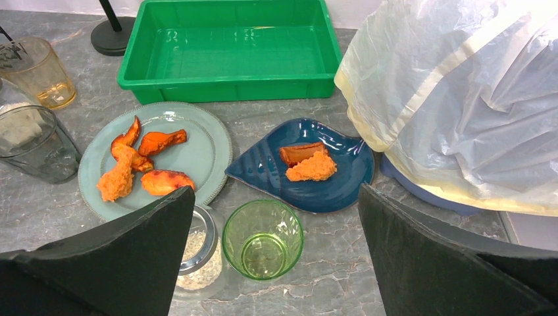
How much more forward travel do the fingers need to be level with the blue dish at (x=318, y=197)?
12.9 cm

How far to go forward till I'm level with the teal plate at (x=200, y=157)?
19.4 cm

Sideways move to line up with the teal plate at (x=200, y=157), please.
left: 11.6 cm

Relative to the hand, does the blue dish at (x=318, y=197) fall on the left or right?
right

